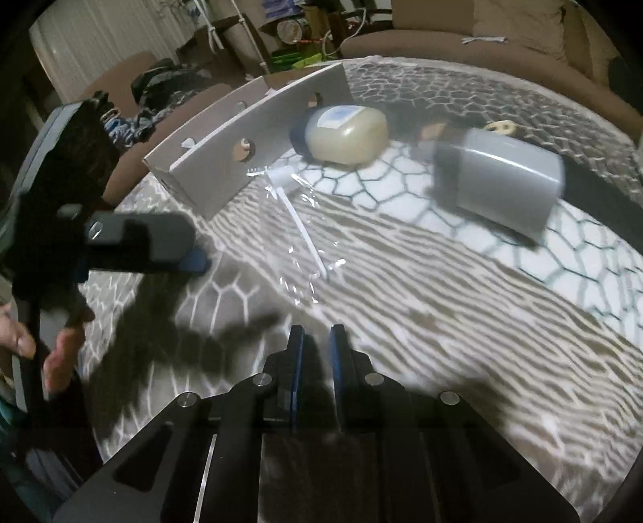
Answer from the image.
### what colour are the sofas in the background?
the sofas are brown.

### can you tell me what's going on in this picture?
a black gripper is facing a table with a patterned cover that holds a few household items, with a hand holding another device on the left and sofas behind.

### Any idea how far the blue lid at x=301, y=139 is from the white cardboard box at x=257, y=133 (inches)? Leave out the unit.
2.0

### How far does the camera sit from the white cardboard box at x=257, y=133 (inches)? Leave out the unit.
8.5

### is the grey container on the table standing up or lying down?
it's lying down on its side.

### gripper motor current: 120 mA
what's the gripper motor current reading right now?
the gripper motor current is 120 mA.

